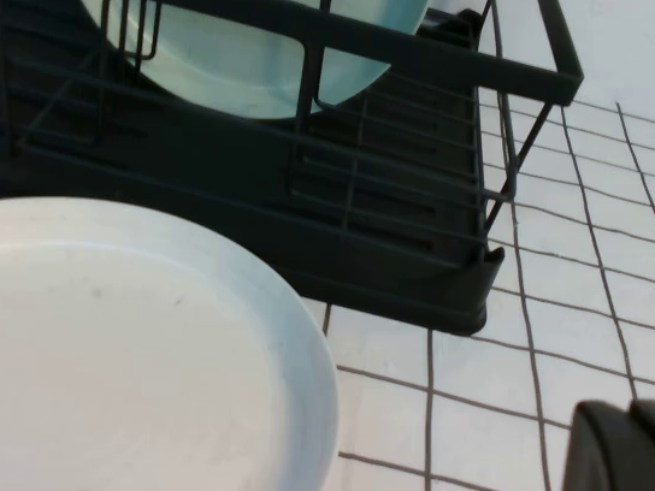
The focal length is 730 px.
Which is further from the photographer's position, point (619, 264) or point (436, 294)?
point (619, 264)

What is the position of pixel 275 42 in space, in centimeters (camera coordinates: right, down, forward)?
(-2.9, -11.3, 40.7)

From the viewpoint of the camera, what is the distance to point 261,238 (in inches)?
13.17

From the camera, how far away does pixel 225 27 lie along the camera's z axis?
1.320 feet

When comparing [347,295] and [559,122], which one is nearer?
[347,295]

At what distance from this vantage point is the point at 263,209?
0.333m

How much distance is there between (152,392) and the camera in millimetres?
273

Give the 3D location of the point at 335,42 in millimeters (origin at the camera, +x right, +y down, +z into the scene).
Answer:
(3, -74, 265)

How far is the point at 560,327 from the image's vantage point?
0.367 metres

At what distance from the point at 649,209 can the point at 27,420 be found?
39.1cm

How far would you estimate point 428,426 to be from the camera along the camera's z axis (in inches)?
11.79

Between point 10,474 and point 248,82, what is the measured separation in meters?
0.252

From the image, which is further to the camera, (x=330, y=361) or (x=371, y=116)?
(x=371, y=116)

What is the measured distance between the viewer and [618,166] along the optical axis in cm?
50.5

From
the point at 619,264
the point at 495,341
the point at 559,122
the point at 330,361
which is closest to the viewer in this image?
the point at 330,361

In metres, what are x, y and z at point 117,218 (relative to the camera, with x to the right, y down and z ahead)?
(-0.091, -0.012, 0.317)

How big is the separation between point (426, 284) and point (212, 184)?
4.51 inches

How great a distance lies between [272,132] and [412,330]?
0.111 metres

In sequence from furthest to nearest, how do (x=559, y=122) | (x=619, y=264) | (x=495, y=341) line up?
(x=559, y=122), (x=619, y=264), (x=495, y=341)

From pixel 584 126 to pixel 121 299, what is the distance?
0.375 m

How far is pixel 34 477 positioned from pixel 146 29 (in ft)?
0.828

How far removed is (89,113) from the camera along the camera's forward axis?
373 mm

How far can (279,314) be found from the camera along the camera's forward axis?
0.304 metres
